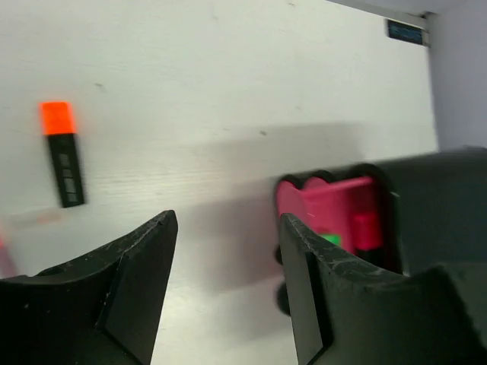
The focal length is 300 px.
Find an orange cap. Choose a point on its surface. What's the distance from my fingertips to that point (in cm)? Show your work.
Where the fingertips would meet: at (227, 219), depth ≈ 14.9 cm
Orange cap: at (58, 122), depth ≈ 29.0 cm
Forward = object depth - fingertip depth = 29.0 - 14.9 = 14.1 cm
Right of the fingertips ≈ -17.1 cm
Down from the fingertips ≈ -7.9 cm
Total distance = √(forward² + right² + down²) = √(14.1² + (-17.1)² + (-7.9)²) = 23.5 cm
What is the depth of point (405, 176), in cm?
25.6
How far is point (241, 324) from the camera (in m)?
0.377
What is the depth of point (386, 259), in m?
0.264
